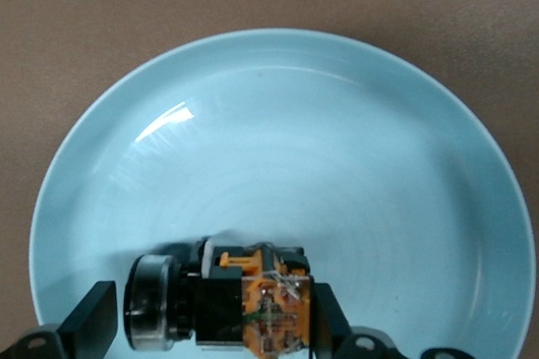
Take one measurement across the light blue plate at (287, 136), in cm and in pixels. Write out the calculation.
Real size: about 16.9 cm
Opposite edges: (53, 161), (528, 221)
Apparent size = sqrt((528 - 53)^2 + (221 - 161)^2) = 479 px
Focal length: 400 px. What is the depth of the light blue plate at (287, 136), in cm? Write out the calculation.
Depth = focal length * real size / apparent size = 400 * 16.9 / 479 = 14.1 cm
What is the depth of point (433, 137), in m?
0.140
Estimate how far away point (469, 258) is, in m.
0.149
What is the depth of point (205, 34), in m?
0.152
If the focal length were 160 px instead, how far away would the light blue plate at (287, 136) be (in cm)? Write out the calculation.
Depth = focal length * real size / apparent size = 160 * 16.9 / 479 = 5.6 cm
